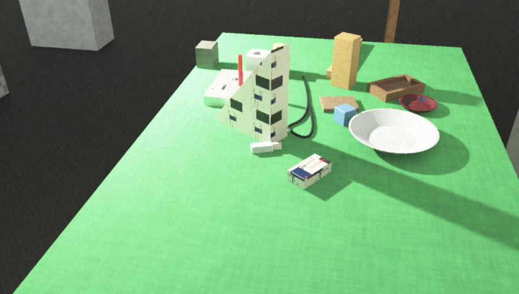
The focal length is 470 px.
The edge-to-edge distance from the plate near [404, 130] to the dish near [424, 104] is 35 mm.
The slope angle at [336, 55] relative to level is 90 deg.
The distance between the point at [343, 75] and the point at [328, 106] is 102 mm.
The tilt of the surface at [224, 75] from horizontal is 0 deg.
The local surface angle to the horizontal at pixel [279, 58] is 90 deg.
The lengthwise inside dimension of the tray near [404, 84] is 82 mm.
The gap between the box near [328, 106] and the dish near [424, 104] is 78 mm.
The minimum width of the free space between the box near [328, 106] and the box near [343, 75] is 40 mm.
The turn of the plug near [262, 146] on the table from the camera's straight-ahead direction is 80 deg.
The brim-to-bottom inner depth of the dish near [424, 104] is 8 mm.
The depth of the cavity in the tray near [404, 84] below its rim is 10 mm.
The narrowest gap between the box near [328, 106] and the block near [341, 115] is 15 mm.
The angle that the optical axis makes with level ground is 32 deg.
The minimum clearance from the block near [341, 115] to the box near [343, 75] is 110 mm.
